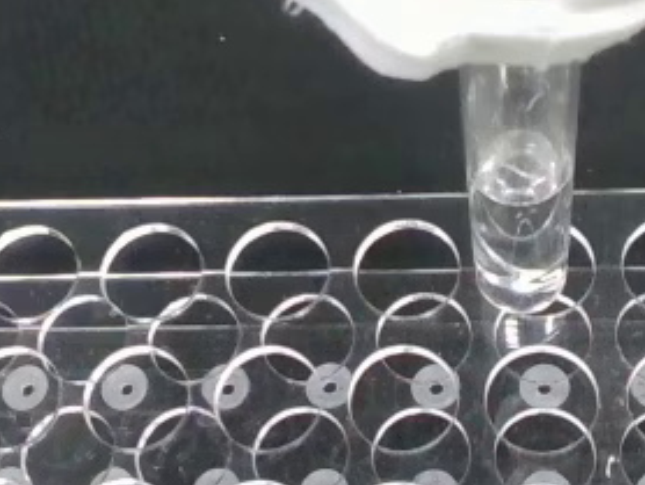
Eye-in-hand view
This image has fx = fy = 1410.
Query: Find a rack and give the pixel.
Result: [328, 446]
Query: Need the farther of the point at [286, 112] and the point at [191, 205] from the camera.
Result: the point at [286, 112]
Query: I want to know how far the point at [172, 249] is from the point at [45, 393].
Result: around 1.8 inches
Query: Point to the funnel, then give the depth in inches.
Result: I can't spot any funnel.
